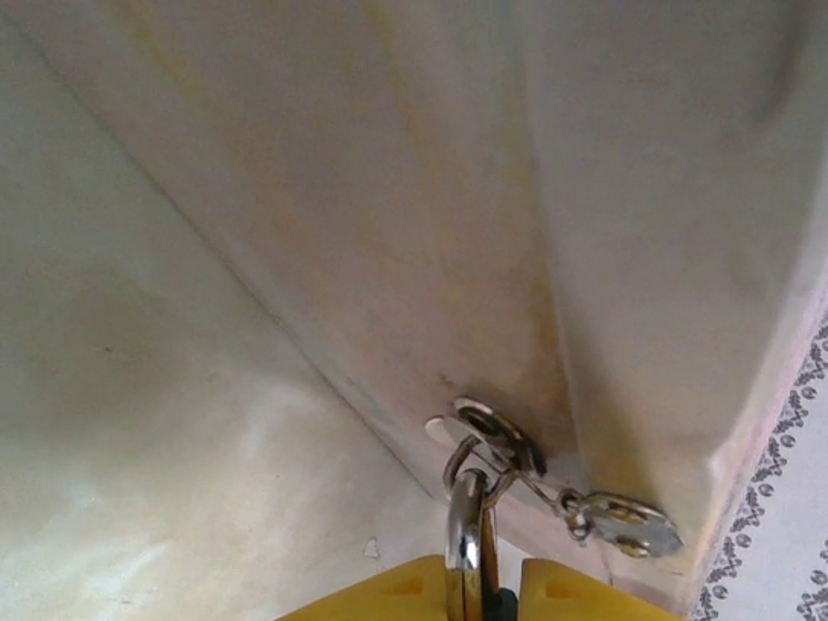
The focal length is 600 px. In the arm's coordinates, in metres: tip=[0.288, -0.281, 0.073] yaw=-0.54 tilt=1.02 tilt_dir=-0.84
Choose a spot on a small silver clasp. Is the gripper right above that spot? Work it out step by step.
Small silver clasp: pixel (625, 524)
Where the gripper would land: (234, 438)
Gap right in the picture ≈ 0.012 m
Gap up in the picture ≈ 0.015 m, after correcting for the viewing angle (in raw pixels, the point is below the landing spot)
Picture right, in the arm's axes = (cos(yaw), sin(yaw)) = (cos(-0.54), sin(-0.54)) = (0.858, -0.514)
Picture up, in the arm's axes = (-sin(yaw), cos(yaw)) = (0.514, 0.858)
Move = gap right · picture right + gap up · picture up = 0.012 · (0.858, -0.514) + 0.015 · (0.514, 0.858) = (0.018, 0.007) m
New position = tip + move = (0.288, -0.281) + (0.018, 0.007) = (0.306, -0.274) m
Length of the move = √(0.018² + 0.007²) = 0.019 m
Lined up (within 0.02 m)? 0.019 < 0.02, so yes
